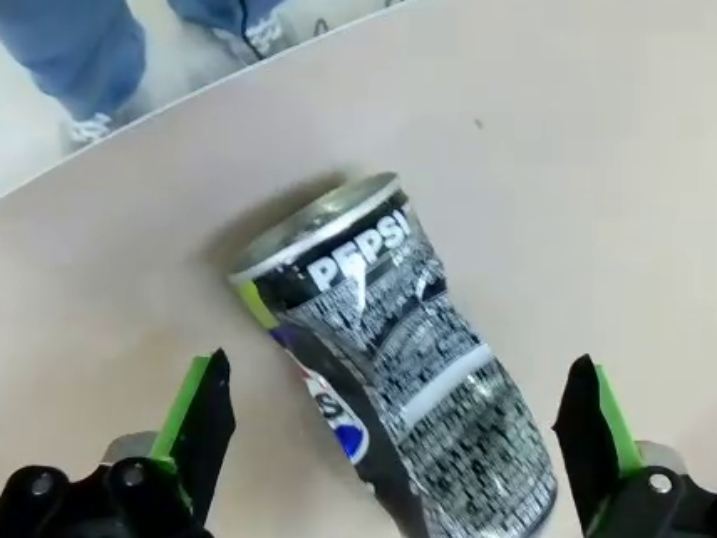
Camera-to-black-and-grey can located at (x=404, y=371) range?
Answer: 14.9 cm
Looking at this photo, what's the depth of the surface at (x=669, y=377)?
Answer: 23.4 cm
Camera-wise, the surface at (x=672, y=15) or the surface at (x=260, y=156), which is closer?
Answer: the surface at (x=260, y=156)
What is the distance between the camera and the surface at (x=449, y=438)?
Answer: 15.4 cm
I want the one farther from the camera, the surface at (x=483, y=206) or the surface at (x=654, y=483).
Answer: the surface at (x=483, y=206)
